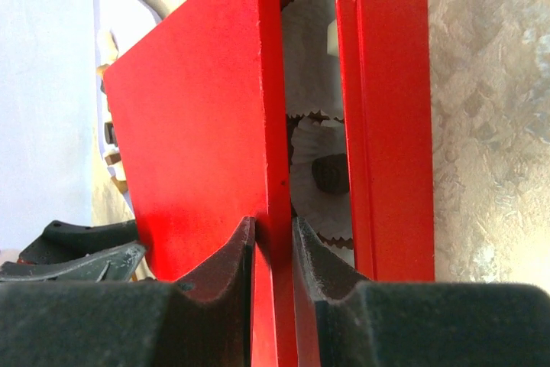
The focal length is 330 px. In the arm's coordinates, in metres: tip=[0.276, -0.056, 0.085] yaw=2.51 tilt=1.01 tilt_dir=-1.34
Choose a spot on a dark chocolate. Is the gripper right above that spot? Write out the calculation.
Dark chocolate: pixel (331, 174)
Spot straight below the gripper: (375, 189)
Offset right in the image ≈ -0.019 m
Offset up in the image ≈ 0.009 m
Image right, in the arm's axes = (cos(yaw), sin(yaw)) = (cos(2.51), sin(2.51)) = (-0.807, 0.590)
Image up, in the arm's axes = (-sin(yaw), cos(yaw)) = (-0.590, -0.807)
Move = offset right × image right + offset up × image up = -0.019 × (-0.807, 0.590) + 0.009 × (-0.590, -0.807) = (0.010, -0.018) m
Target = tip + move = (0.276, -0.056) + (0.010, -0.018) = (0.286, -0.074) m
Distance to move = √(0.010² + (-0.018)²) = 0.021 m
Lined up (within 0.02 m)? 0.021 ≥ 0.02, so no
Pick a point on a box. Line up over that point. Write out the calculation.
Box: pixel (392, 138)
Spot straight below the gripper: (375, 189)
Offset right in the image ≈ 0.031 m
Offset up in the image ≈ 0.039 m
Image right, in the arm's axes = (cos(yaw), sin(yaw)) = (cos(2.51), sin(2.51)) = (-0.807, 0.590)
Image up, in the arm's axes = (-sin(yaw), cos(yaw)) = (-0.590, -0.807)
Move = offset right × image right + offset up × image up = 0.031 × (-0.807, 0.590) + 0.039 × (-0.590, -0.807) = (-0.048, -0.013) m
Target = tip + move = (0.276, -0.056) + (-0.048, -0.013) = (0.228, -0.069) m
Distance to move = √((-0.048)² + (-0.013)²) = 0.050 m
Lined up to begin with (within 0.02 m)? 0.050 ≥ 0.02, so no
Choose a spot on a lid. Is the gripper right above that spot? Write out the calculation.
Lid: pixel (194, 138)
Spot straight below the gripper: (375, 189)
Offset right in the image ≈ -0.061 m
Offset up in the image ≈ 0.032 m
Image right, in the arm's axes = (cos(yaw), sin(yaw)) = (cos(2.51), sin(2.51)) = (-0.807, 0.590)
Image up, in the arm's axes = (-sin(yaw), cos(yaw)) = (-0.590, -0.807)
Move = offset right × image right + offset up × image up = -0.061 × (-0.807, 0.590) + 0.032 × (-0.590, -0.807) = (0.030, -0.062) m
Target = tip + move = (0.276, -0.056) + (0.030, -0.062) = (0.306, -0.118) m
Distance to move = √(0.030² + (-0.062)²) = 0.069 m
Lined up (within 0.02 m)? 0.069 ≥ 0.02, so no
